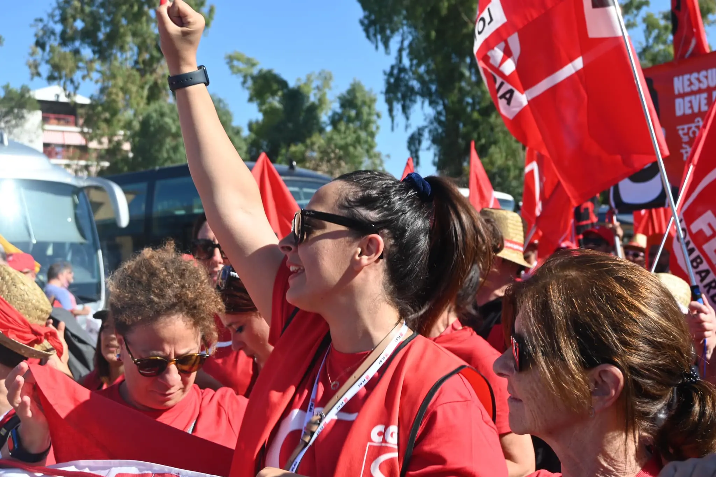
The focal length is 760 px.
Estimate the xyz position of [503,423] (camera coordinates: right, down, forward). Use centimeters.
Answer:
(50, 64, 264)

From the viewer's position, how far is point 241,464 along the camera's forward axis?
6.07 feet

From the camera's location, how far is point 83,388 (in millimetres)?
2215

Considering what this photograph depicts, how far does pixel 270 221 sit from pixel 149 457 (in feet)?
7.77

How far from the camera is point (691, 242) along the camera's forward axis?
13.2 ft

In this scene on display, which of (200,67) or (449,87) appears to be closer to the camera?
(200,67)

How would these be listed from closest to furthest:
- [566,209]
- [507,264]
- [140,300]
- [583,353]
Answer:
[583,353] → [140,300] → [507,264] → [566,209]

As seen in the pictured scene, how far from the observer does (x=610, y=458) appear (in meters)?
1.68

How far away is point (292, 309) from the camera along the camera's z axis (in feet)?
7.06

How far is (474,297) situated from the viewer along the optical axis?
11.5 feet

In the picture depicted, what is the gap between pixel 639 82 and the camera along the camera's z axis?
11.5 feet

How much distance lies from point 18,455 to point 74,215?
8.47 m

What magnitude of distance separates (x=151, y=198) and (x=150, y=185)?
27cm

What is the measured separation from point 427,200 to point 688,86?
3883 millimetres

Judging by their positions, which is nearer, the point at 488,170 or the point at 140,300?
the point at 140,300

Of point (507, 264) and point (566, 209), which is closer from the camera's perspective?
point (507, 264)

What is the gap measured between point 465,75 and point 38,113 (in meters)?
19.7

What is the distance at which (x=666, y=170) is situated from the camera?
18.5ft

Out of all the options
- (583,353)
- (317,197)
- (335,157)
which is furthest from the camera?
(335,157)

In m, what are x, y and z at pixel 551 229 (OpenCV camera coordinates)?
(1.57, -0.08, 6.15)

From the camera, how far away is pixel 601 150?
12.9ft

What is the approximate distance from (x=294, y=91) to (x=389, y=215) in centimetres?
3076

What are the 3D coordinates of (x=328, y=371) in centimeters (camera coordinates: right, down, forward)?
(-8, 35, 198)
